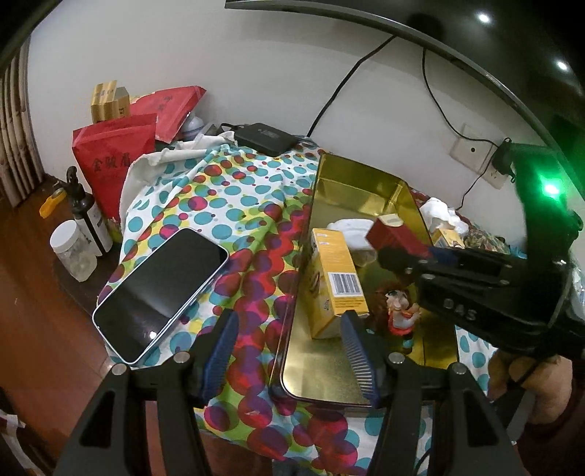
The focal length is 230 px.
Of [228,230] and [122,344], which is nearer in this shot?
[122,344]

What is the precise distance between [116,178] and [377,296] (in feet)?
1.393

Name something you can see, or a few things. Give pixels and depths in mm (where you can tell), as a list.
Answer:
- gold metal tin (366, 190): 367 mm
- dark bottle (88, 216)
- red MARUBI box (393, 233): 165 mm
- phone (161, 289): 184 mm
- small figurine (400, 311): 169 mm
- wall socket (475, 150)

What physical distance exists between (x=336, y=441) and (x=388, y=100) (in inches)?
20.90

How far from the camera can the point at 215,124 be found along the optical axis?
0.489 metres

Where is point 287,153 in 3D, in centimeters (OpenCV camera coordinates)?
(-0.2, -19.5, 41.1)

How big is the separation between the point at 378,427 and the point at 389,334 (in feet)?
0.296

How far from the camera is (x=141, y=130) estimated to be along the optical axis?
26.0cm

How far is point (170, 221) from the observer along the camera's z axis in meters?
0.250

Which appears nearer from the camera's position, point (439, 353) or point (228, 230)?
point (439, 353)

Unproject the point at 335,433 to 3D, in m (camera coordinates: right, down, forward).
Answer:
(0.038, 0.148, 0.138)

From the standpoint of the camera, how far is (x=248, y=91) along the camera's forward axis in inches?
16.20

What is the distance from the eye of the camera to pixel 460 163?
1.196 ft

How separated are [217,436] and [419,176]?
0.566 meters

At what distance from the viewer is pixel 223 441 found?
4.86 inches

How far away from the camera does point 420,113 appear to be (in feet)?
1.097

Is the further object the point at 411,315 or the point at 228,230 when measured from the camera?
the point at 228,230

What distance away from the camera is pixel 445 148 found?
360mm
